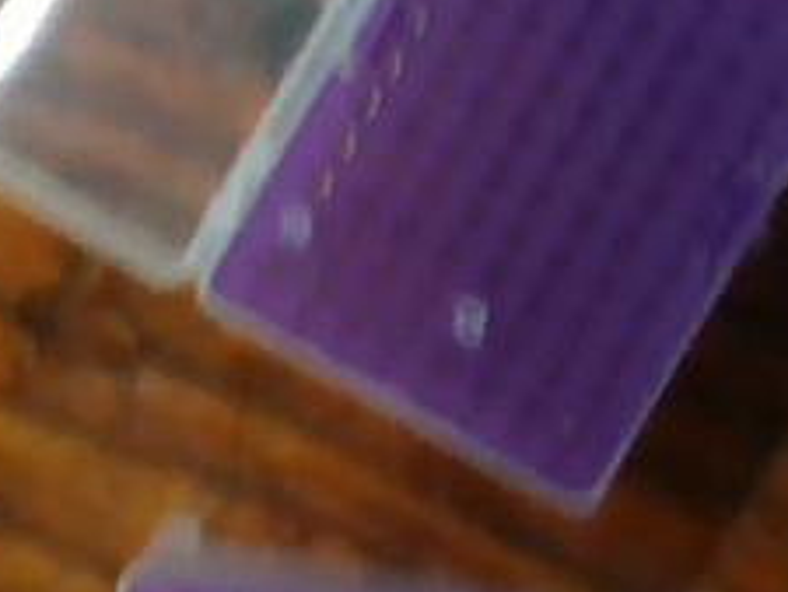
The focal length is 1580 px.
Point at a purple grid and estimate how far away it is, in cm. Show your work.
Pixel: (537, 159)
Edge pixels: (372, 12), (750, 234)
Apparent size = sqrt((750 - 372)^2 + (234 - 12)^2) = 438 px
Real size: about 7.8 cm
Depth = focal length * real size / apparent size = 1580 * 7.8 / 438 = 28.1 cm
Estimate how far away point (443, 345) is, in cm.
28.3
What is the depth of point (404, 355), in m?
0.283
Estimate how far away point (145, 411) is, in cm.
32.9
